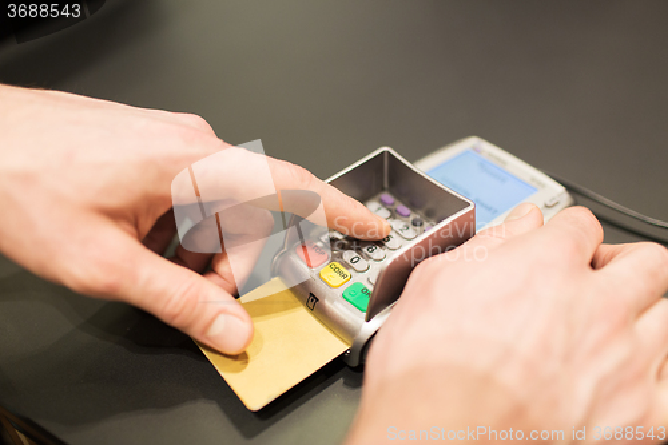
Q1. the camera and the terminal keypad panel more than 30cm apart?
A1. yes

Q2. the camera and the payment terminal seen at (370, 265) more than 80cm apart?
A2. no

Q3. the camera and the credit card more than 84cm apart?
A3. no

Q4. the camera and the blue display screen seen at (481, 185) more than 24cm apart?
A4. yes

